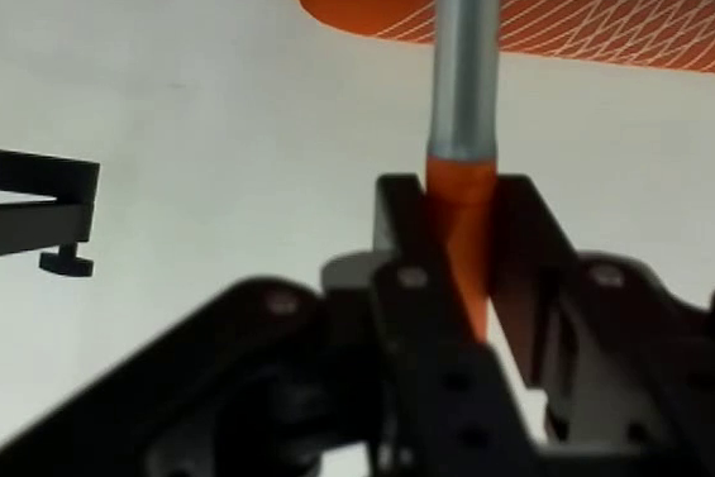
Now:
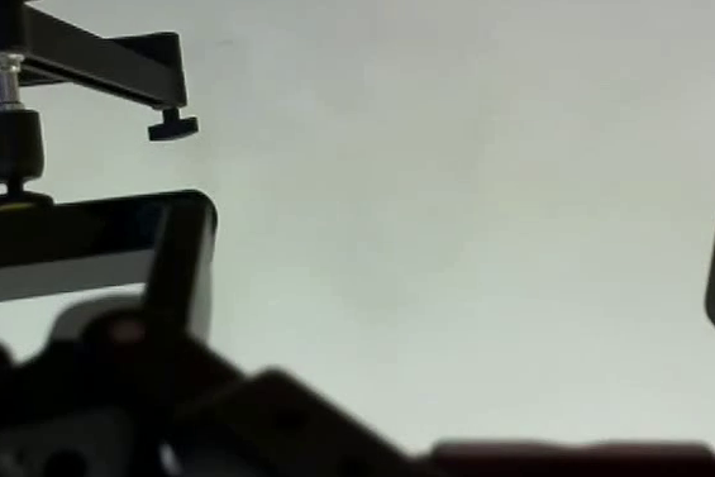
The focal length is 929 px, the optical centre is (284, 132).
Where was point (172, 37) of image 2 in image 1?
[93, 166]
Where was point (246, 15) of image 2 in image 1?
[206, 66]
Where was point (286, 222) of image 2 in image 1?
[187, 288]
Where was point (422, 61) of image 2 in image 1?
[369, 173]
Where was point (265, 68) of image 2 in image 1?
[210, 127]
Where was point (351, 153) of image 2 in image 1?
[271, 242]
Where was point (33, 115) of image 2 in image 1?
out of view
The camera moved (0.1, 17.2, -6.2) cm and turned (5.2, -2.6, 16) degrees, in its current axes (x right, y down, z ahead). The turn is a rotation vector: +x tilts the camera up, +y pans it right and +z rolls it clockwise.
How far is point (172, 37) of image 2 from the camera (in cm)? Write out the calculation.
In image 1: (93, 166)
Lens distortion: small
Without the rotation = (93, 166) rotated by (-5.2, 2.6, -16) degrees = (163, 295)
Disparity in y = 295 - 37 = 258 px
Pixels from centre = 295 - 132 = 163 px
Depth = (focal length × move down - pixels from centre × move ahead) / disparity = (929 × 17.2 - 163 × (-6.2)) / 258 = (15978.8 - (-1010.6)) / 258 = 16989.4 / 258 = 65.9 cm
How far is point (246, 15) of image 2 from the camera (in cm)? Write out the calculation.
In image 1: (206, 66)
Lens distortion: small
Without the rotation = (206, 66) rotated by (-5.2, 2.6, -16) degrees = (244, 168)
Disparity in y = 168 - 15 = 153 px
Pixels from centre = 168 - 132 = 36 px
Depth = (focal length × move down - pixels from centre × move ahead) / disparity = (929 × 17.2 - 36 × (-6.2)) / 153 = (15978.8 - (-223.2)) / 153 = 16202 / 153 = 105.9 cm
